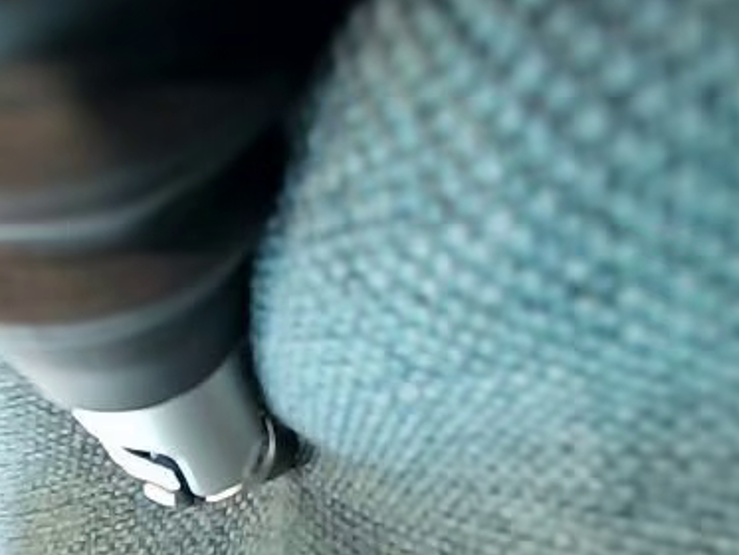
- depth to the spot at (165, 411): 7.9cm
- depth at the spot at (52, 147): 5.3cm
- camera-to-spot at (377, 157) distance: 6.5cm
- estimated depth of the spot at (732, 538): 6.1cm
